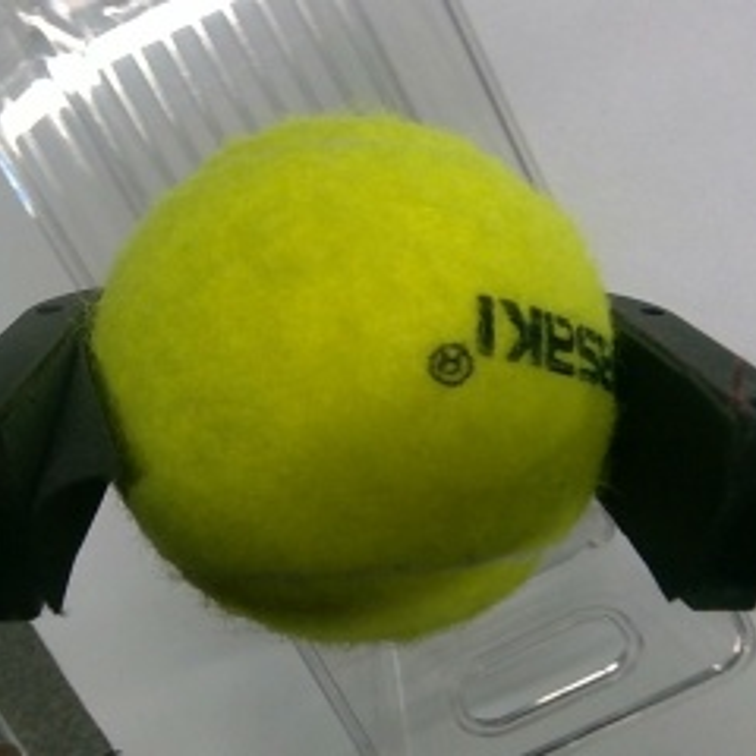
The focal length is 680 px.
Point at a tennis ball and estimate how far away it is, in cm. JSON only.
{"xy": [351, 341], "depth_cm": 7.4}
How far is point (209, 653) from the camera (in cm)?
24.5
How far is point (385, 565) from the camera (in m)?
0.080
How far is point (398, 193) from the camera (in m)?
0.080
